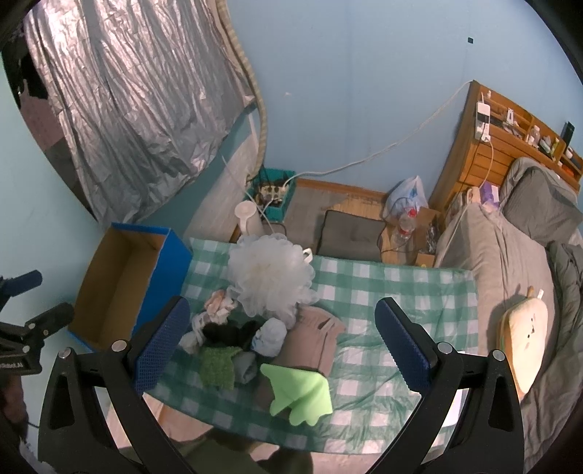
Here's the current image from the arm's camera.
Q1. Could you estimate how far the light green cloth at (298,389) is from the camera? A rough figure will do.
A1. 28 cm

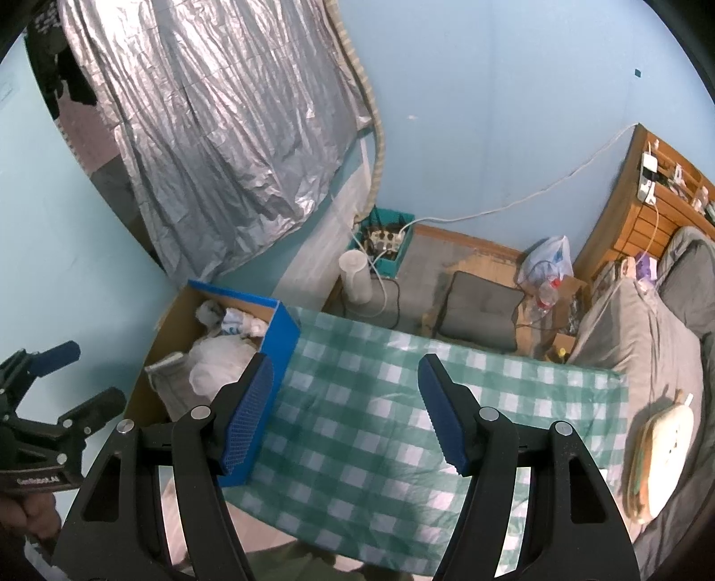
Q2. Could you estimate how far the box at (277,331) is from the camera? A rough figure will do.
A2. 41 cm

